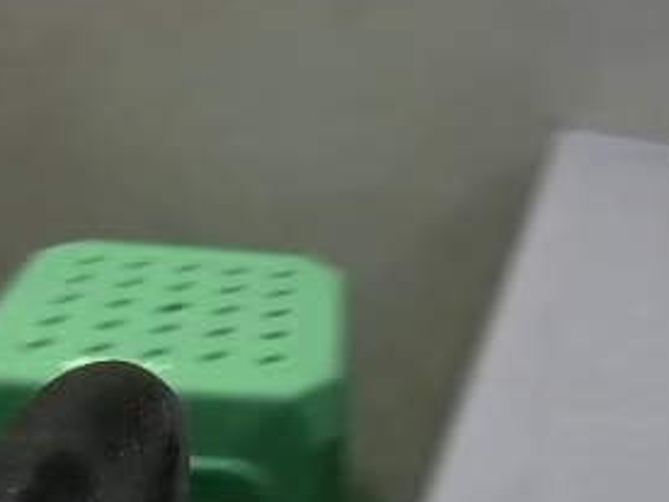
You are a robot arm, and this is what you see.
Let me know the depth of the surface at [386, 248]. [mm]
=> ~934 mm
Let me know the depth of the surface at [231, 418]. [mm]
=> ~675 mm
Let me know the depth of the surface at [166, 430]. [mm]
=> ~98 mm
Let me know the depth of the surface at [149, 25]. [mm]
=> ~924 mm
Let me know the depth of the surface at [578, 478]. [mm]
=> ~300 mm
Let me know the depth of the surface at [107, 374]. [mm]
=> ~98 mm
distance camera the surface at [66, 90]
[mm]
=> ~959 mm
